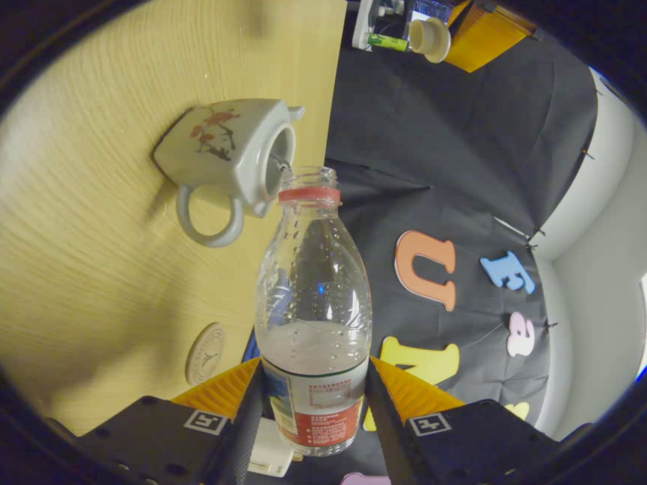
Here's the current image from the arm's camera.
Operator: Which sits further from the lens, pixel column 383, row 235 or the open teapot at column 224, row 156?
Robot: pixel column 383, row 235
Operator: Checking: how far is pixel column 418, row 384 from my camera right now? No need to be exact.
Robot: 9 centimetres
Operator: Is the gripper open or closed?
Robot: Closed around a bottle
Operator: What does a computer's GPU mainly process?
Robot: Graphics and images
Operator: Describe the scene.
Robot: A gripper with orange and black fingers holds a clear plastic bottle with its mouth at the opening of a white teapot on a light wooden table. A round, pale disc lies on the table nearby. Behind it is a black cloth backdrop with colorful letter shapes on it.
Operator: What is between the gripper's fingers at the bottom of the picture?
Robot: A clear plastic bottle
